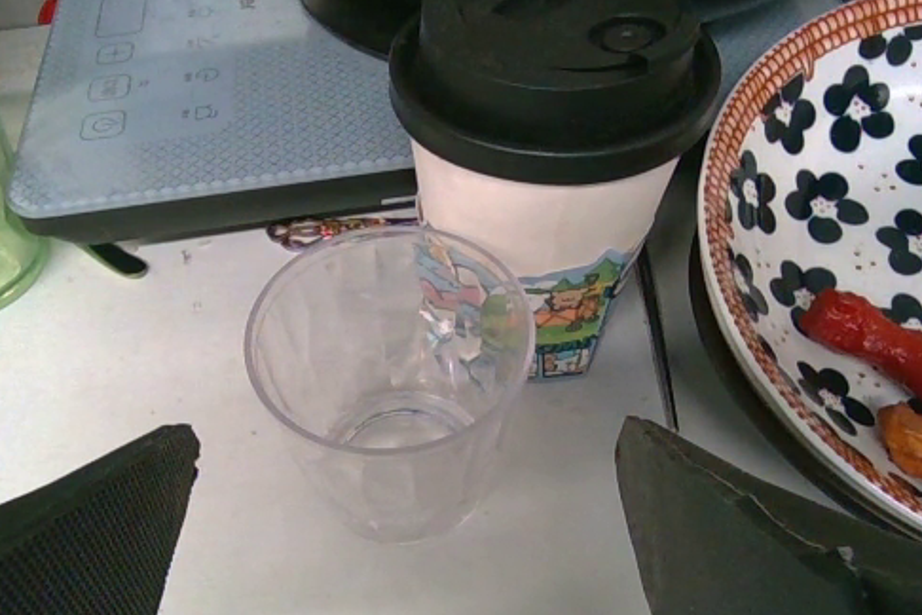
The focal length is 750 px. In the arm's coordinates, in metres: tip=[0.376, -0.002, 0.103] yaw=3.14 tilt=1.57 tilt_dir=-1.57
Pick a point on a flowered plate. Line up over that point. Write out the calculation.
Flowered plate: at (852, 177)
Spot straight below the gripper: (408, 613)
Gap right in the picture ≈ 0.157 m
Gap up in the picture ≈ 0.128 m
Picture right, in the arm's axes = (cos(yaw), sin(yaw)) = (cos(3.14), sin(3.14)) = (-1.000, 0.002)
Picture up, in the arm's axes = (-sin(yaw), cos(yaw)) = (-0.002, -1.000)
Move = gap right × picture right + gap up × picture up = 0.157 × (-1.000, 0.002) + 0.128 × (-0.002, -1.000) = (-0.157, -0.128) m
Target = tip + move = (0.376, -0.002) + (-0.157, -0.128) = (0.219, -0.130) m
Distance to move = √((-0.157)² + (-0.128)²) = 0.203 m
Already lined up (within 0.02 m)? 0.203 ≥ 0.02, so no
